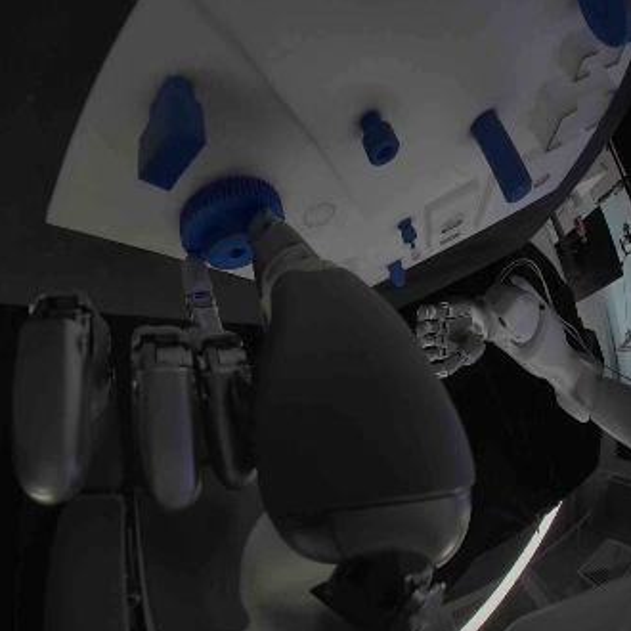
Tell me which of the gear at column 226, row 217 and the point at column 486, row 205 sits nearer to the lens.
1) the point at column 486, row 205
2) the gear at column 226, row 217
2
